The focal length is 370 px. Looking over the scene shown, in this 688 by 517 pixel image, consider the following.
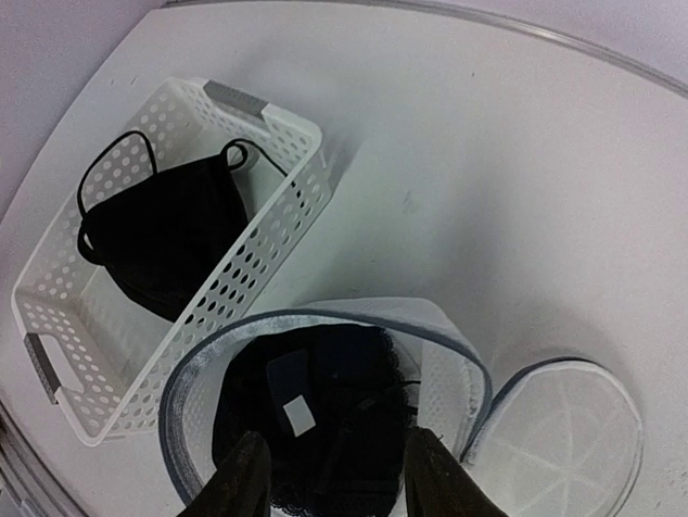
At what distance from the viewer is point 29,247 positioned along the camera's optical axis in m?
0.405

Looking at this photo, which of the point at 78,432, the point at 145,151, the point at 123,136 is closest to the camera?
the point at 78,432

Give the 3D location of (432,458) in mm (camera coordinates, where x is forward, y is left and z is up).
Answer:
(76, -21, -46)

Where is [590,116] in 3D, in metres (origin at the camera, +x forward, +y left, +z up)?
(0.304, -0.251, 0.144)

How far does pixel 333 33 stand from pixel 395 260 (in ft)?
1.013

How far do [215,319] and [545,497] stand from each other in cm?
28.6

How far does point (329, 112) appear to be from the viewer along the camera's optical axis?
361mm

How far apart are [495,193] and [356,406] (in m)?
0.205

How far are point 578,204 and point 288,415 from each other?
28.6 centimetres

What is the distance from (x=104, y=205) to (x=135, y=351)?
145 millimetres

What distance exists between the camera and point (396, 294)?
286mm

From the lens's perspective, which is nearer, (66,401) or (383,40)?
(66,401)

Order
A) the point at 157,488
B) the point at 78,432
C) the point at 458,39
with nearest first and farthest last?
the point at 78,432 < the point at 157,488 < the point at 458,39

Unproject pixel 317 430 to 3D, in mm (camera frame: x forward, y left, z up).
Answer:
(218, 16, -108)

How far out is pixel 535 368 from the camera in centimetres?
23.8

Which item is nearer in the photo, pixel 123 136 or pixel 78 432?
pixel 78 432

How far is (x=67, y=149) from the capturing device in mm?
457

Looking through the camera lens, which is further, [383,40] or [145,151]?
[383,40]

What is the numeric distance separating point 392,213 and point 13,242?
1.853 ft

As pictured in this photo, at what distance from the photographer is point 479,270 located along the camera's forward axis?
0.916ft

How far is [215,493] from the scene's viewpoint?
0.063 metres

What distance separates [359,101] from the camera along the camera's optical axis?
0.359m

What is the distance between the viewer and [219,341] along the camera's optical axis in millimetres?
145
